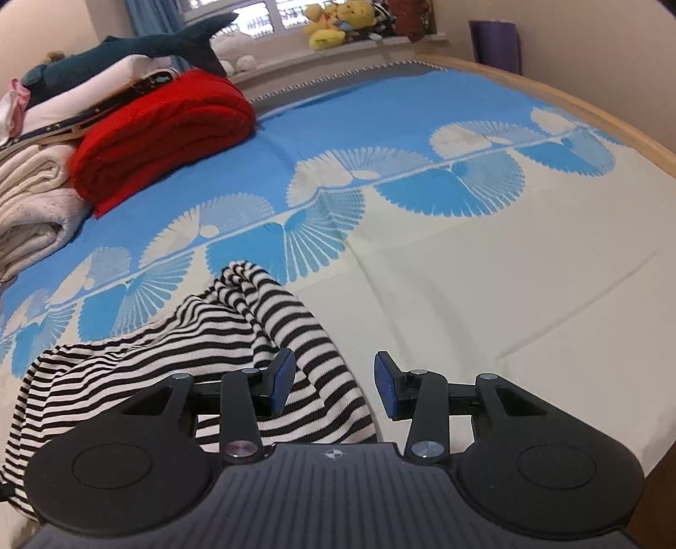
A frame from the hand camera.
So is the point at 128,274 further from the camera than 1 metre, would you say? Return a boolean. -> false
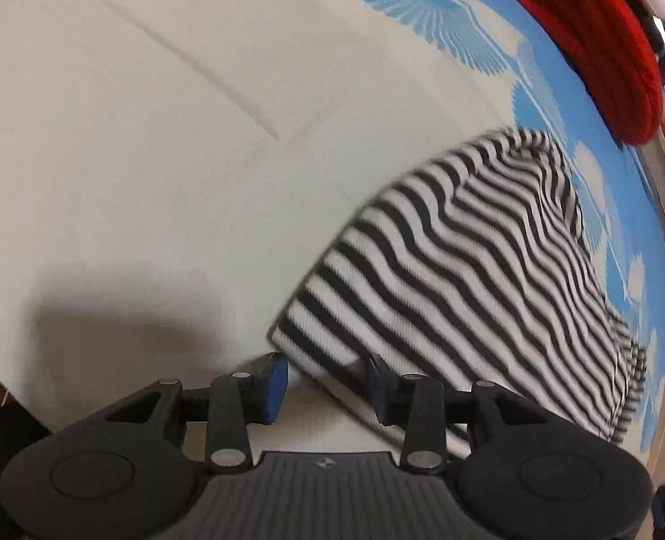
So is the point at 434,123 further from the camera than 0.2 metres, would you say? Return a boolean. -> true
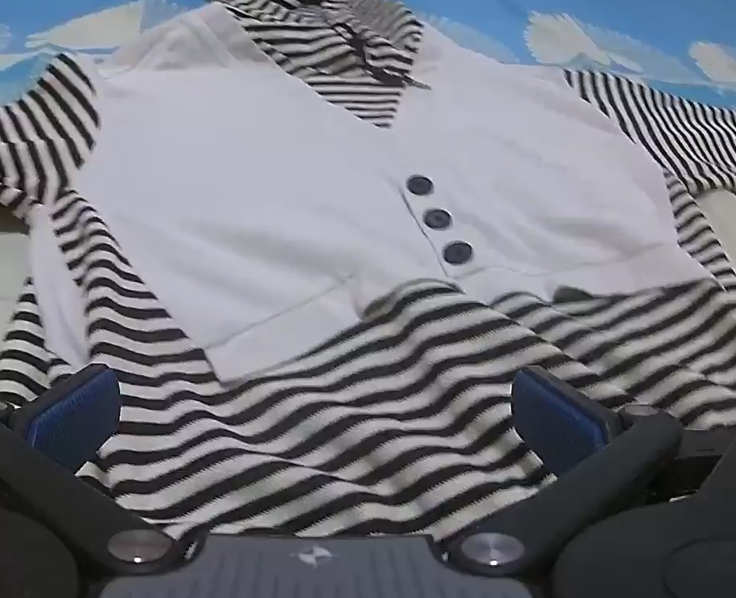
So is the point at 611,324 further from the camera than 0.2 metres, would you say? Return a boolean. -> true
